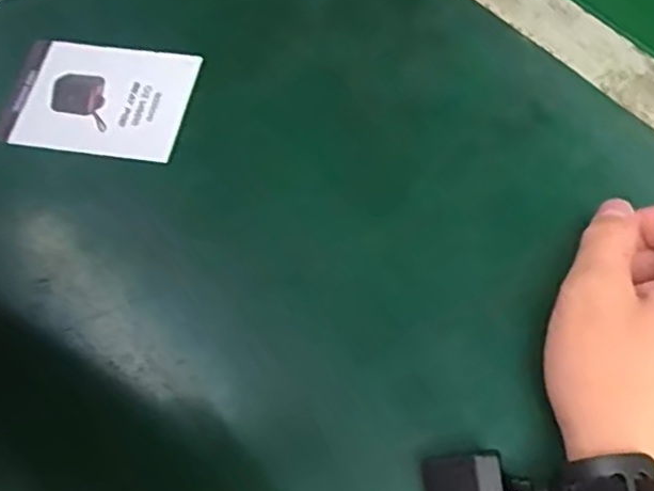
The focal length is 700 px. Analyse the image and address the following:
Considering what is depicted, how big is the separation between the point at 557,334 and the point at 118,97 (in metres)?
0.259

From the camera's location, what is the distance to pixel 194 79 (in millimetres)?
385

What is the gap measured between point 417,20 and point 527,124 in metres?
0.096

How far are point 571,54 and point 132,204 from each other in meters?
0.255

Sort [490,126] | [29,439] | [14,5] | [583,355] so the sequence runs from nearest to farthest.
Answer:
[583,355] → [29,439] → [490,126] → [14,5]

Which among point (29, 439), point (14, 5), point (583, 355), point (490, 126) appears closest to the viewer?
point (583, 355)

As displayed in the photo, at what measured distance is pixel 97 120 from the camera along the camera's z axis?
1.233 ft

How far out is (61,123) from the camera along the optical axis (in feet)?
1.234

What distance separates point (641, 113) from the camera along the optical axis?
14.19 inches

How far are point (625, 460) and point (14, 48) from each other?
36.9cm

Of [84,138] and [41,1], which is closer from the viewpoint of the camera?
[84,138]

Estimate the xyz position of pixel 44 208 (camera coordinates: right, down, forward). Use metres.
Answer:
(-0.161, -0.021, 0.397)

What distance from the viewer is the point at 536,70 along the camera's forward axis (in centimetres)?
37.5

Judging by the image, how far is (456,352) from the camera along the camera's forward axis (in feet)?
1.181

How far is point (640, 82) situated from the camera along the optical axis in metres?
0.367

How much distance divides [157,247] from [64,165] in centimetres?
7.2

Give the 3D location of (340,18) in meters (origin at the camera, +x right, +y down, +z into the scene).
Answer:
(0.009, -0.141, 0.433)

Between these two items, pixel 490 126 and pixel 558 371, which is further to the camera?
pixel 490 126

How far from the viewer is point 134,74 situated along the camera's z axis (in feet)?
1.268

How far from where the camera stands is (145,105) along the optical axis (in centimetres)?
37.7

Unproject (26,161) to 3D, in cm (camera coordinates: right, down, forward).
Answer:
(-16.3, -4.5, 37.8)

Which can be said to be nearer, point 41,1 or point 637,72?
point 637,72

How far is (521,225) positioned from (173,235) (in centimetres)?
20.1
